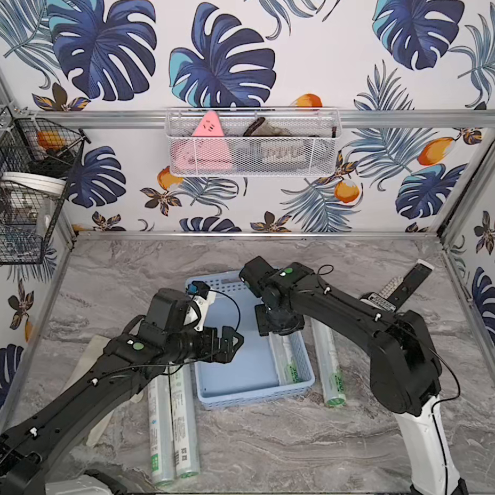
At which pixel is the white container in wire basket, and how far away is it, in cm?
(41, 200), 81.8 cm
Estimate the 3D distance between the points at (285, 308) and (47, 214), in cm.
51.9
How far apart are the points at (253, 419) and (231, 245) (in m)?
0.54
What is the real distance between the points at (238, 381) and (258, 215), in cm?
54.1
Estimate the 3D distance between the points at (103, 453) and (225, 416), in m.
0.27
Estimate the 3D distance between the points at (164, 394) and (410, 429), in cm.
50.9
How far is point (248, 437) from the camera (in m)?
0.86
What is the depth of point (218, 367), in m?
0.94
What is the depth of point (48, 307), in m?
1.12
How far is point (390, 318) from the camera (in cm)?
58.4
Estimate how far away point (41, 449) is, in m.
0.43
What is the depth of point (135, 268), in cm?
116.6
